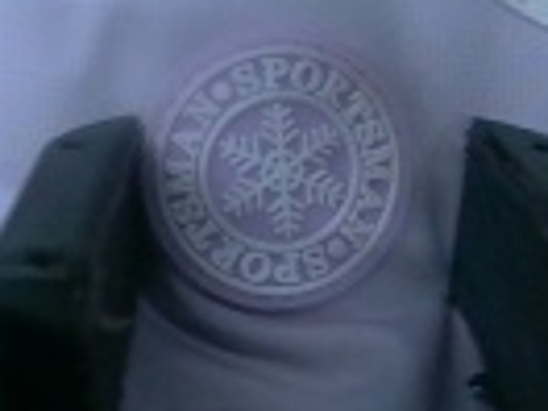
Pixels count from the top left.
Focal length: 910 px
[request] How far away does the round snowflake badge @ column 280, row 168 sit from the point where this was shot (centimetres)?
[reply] Around 9.6 centimetres
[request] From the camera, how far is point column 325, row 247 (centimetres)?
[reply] Around 9.7 centimetres
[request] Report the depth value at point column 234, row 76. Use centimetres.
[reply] Around 9.4 centimetres
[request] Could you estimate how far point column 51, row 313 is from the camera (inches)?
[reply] Around 2.7 inches
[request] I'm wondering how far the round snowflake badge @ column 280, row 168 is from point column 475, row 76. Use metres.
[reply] Around 0.025 metres
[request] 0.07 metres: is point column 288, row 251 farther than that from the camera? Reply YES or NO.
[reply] YES
